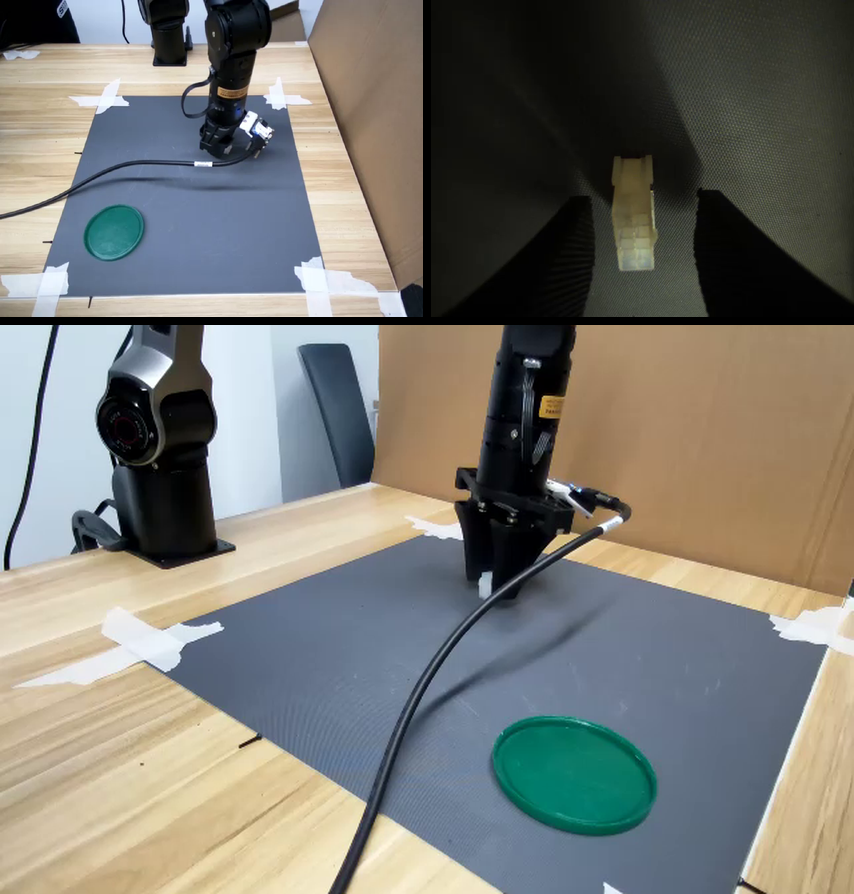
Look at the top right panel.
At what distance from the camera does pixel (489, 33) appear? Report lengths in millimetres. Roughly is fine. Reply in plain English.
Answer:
117 mm from the camera.
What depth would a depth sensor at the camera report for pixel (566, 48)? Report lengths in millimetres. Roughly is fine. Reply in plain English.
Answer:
Close to 119 mm.
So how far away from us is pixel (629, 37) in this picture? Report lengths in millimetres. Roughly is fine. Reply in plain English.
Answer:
Estimated at 118 mm.
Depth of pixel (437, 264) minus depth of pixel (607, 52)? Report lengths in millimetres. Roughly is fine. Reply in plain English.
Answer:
My estimate is 40 mm.
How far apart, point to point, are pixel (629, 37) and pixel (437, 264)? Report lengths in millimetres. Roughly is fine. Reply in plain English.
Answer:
117 mm or so.
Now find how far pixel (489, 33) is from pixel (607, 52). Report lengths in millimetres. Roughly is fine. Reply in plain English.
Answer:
About 34 mm apart.
